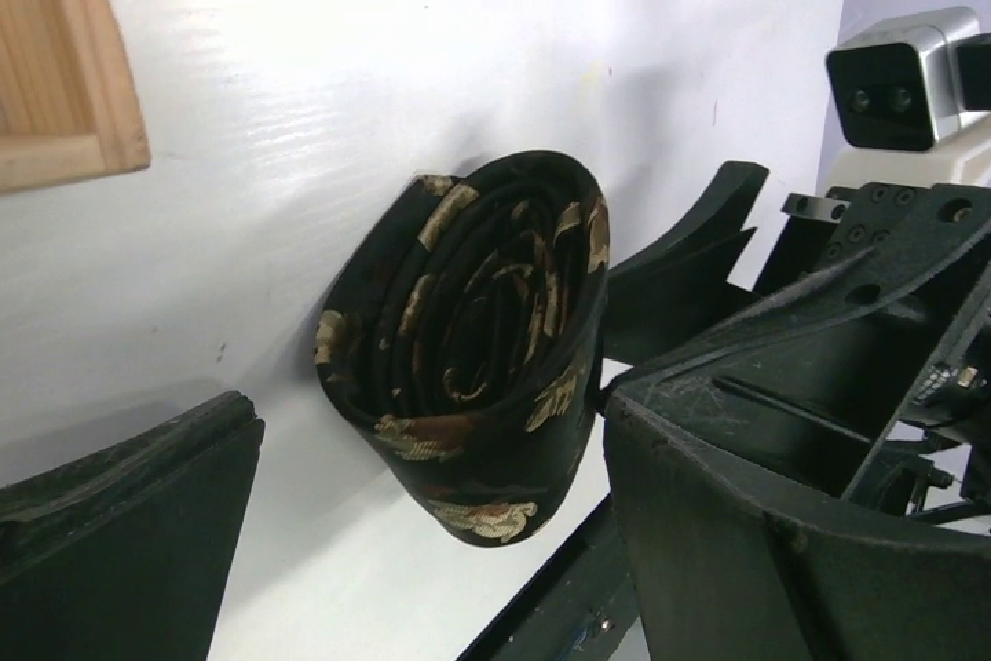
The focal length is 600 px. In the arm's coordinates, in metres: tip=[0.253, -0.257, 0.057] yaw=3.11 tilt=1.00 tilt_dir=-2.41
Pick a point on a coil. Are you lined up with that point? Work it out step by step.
Coil: at (474, 346)
Going straight down, the gripper lands at: (428, 403)
Error right in the picture ≈ 0.041 m
Error up in the picture ≈ 0.002 m
Picture right, in the arm's axes = (cos(yaw), sin(yaw)) = (cos(3.11), sin(3.11)) = (-1.000, 0.032)
Picture up, in the arm's axes = (-sin(yaw), cos(yaw)) = (-0.032, -1.000)
Move = error right × picture right + error up × picture up = 0.041 × (-1.000, 0.032) + 0.002 × (-0.032, -1.000) = (-0.041, -0.001) m
Target = tip + move = (0.253, -0.257) + (-0.041, -0.001) = (0.212, -0.258) m
Distance to move = √((-0.041)² + (-0.001)²) = 0.041 m
Lined up (within 0.02 m)? 0.041 ≥ 0.02, so no
